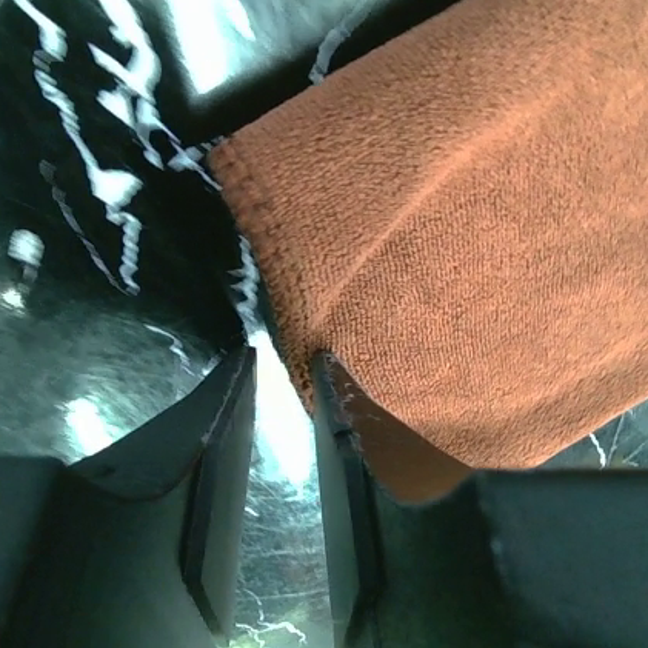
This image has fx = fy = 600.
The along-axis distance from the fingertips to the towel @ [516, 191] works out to 2.6 cm.
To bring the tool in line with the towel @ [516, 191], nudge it right.
